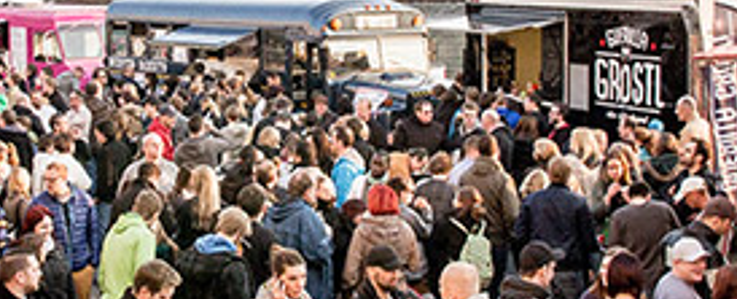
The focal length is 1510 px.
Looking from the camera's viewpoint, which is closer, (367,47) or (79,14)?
(367,47)

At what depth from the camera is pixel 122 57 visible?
96.1 feet

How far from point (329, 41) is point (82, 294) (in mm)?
12515

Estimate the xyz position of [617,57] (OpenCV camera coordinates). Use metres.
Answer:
(2.97, -1.10, 18.32)

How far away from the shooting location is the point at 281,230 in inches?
397

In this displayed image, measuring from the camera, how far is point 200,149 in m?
13.1

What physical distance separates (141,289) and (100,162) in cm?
698

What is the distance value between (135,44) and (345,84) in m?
7.34

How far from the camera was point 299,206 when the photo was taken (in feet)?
33.1

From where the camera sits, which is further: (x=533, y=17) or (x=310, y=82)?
(x=310, y=82)

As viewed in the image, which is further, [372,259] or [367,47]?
[367,47]

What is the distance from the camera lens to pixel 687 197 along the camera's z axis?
34.2ft

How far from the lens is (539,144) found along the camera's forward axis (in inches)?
475

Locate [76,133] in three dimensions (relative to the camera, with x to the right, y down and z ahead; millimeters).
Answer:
(-2909, -160, 14940)

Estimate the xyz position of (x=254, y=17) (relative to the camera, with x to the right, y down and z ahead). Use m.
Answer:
(-1.91, -2.20, 25.18)

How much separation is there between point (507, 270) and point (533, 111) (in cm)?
474

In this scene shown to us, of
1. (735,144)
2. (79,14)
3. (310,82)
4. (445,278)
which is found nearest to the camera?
(445,278)

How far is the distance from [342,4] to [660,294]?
16.2 meters

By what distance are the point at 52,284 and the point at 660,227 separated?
3893 mm

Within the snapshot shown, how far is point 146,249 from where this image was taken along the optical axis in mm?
9456

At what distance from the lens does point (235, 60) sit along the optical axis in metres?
25.6

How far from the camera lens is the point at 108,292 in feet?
31.3

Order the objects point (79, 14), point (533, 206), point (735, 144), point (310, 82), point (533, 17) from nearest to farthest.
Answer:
point (533, 206) < point (735, 144) < point (533, 17) < point (310, 82) < point (79, 14)
